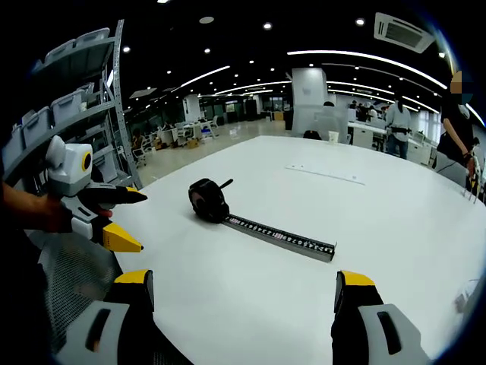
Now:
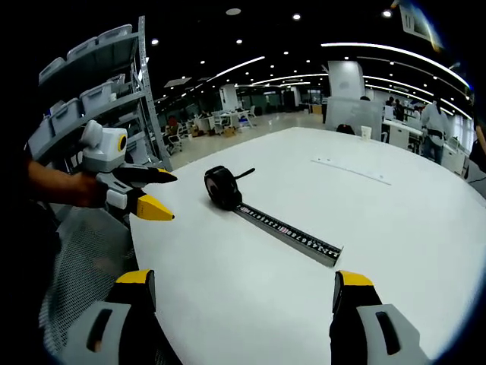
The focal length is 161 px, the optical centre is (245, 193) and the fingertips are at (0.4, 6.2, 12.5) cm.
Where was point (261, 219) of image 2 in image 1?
[254, 228]
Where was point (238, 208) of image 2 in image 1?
[227, 220]
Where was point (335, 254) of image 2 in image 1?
[331, 250]
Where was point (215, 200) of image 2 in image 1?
[200, 214]
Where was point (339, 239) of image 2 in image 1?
[332, 237]
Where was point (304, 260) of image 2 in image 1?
[302, 260]
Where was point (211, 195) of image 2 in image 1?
[196, 208]
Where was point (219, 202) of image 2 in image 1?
[205, 215]
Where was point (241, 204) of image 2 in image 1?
[229, 215]
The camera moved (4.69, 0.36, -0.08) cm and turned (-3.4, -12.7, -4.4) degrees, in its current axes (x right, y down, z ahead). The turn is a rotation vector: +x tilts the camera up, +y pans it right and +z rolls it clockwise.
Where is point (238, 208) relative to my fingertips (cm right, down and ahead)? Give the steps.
In image 1: (227, 220)
Lens distortion: small
Corrected for the turn = (227, 220) rotated by (3.4, 12.7, 4.4) degrees = (261, 210)
Shift in x = 261 − 238 = 23 px
Pixels from centre = 261 − 245 = 16 px
Depth = (focal length × move right − pixels from centre × move ahead) / shift = (161 × 4.69 − 16 × (-0.08)) / 23 = (755.09 − (-1.28)) / 23 = 756.37 / 23 = 32.9 cm
Right of the camera = (x − centre x) × depth / focal length = (238 − 245) × 32.9 / 161 = -1.4 cm
Down from the camera = (y − centre y) × depth / focal length = (208 − 193) × 32.9 / 161 = 3.1 cm
From the fingertips = (right, down, depth) − fingertips = (-1.4, 3.1, 32.9) − (0.4, 6.2, 12.5) = (-1.8, -3.1, 20.4) cm
Is that point where the fingertips would close? no
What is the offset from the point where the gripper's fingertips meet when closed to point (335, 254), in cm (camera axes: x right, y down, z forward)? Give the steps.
In image 1: (331, 250)
Lens distortion: significant, but it mostly cancels in the depth
Corrected for the turn = (331, 250) rotated by (3.4, 12.7, 4.4) degrees = (376, 256)
Shift in x = 376 − 335 = 41 px
Pixels from centre = 376 − 245 = 131 px
Depth = (focal length × move right − pixels from centre × move ahead) / shift = (161 × 4.69 − 131 × (-0.08)) / 41 = (755.09 − (-10.48)) / 41 = 765.57 / 41 = 18.7 cm
Right of the camera ≈ 12.6 cm
Down from the camera ≈ 8.5 cm
From the fingertips = (right, down, depth) − fingertips = (12.6, 8.5, 18.7) − (0.4, 6.2, 12.5) = (12.2, 2.3, 6.2) cm
Is that point where the fingertips would close? no
